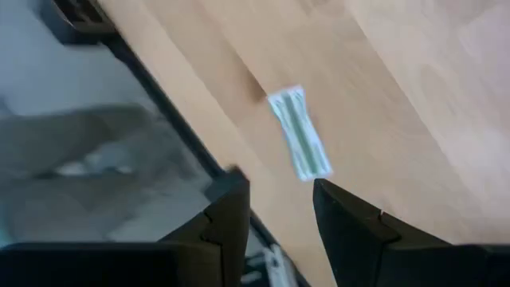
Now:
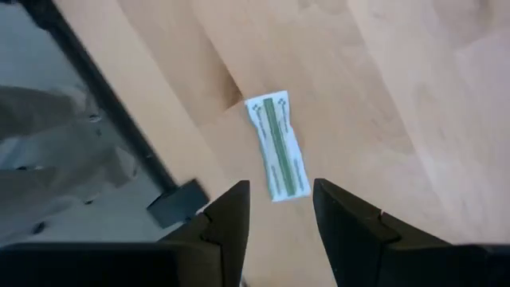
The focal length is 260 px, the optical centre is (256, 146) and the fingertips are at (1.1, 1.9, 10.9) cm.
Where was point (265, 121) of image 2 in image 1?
[286, 114]
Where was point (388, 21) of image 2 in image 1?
[386, 15]
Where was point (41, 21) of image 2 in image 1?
[116, 53]
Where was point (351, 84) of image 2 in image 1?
[357, 73]
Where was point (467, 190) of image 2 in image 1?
[486, 161]
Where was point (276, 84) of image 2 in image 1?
[291, 80]
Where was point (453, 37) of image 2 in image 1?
[452, 18]
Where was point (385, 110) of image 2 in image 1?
[392, 93]
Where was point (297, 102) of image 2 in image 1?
[311, 94]
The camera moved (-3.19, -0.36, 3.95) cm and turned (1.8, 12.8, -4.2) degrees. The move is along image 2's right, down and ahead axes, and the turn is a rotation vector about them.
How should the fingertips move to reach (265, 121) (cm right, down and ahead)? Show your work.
Same point in image 1: (286, 114)
Lens distortion: small
Corrected for the turn = (286, 114) rotated by (-1.8, -12.8, 4.2) degrees = (230, 122)
Disparity in x = 230 − 265 = -35 px
Pixels from centre = 230 − 256 = -26 px
Depth = (focal length × move right − pixels from centre × move ahead) ÷ disparity = (260 × (-3.19) − (-26) × 3.95) ÷ (-35) = (-829.4 − (-102.7)) ÷ (-35) = -726.7 ÷ (-35) = 20.8 cm
Right of the camera = (x − centre x) × depth ÷ focal length = (265 − 256) × 20.8 ÷ 260 = 0.7 cm
Down from the camera = (y − centre y) × depth ÷ focal length = (121 − 146) × 20.8 ÷ 260 = -2.0 cm
From the fingertips = (right, down, depth) − fingertips = (0.7, -2.0, 20.8) − (1.1, 1.9, 10.9) = (-0.4, -3.9, 9.9) cm
Between the fingers? no
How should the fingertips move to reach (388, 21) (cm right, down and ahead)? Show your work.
Same point in image 1: (386, 15)
Lens distortion: small
Corrected for the turn = (386, 15) rotated by (-1.8, -12.8, 4.2) degrees = (326, 42)
Disparity in x = 326 − 388 = -62 px
Pixels from centre = 326 − 256 = 70 px
Depth = (focal length × move right − pixels from centre × move ahead) ÷ disparity = (260 × (-3.19) − 70 × 3.95) ÷ (-62) = (-829.4 − 276.5) ÷ (-62) = -1105.9 ÷ (-62) = 17.8 cm
Right of the camera = (x − centre x) × depth ÷ focal length = (388 − 256) × 17.8 ÷ 260 = 9.0 cm
Down from the camera = (y − centre y) × depth ÷ focal length = (21 − 146) × 17.8 ÷ 260 = -8.6 cm
From the fingertips = (right, down, depth) − fingertips = (9.0, -8.6, 17.8) − (1.1, 1.9, 10.9) = (7.9, -10.5, 6.9) cm
Between the fingers? no
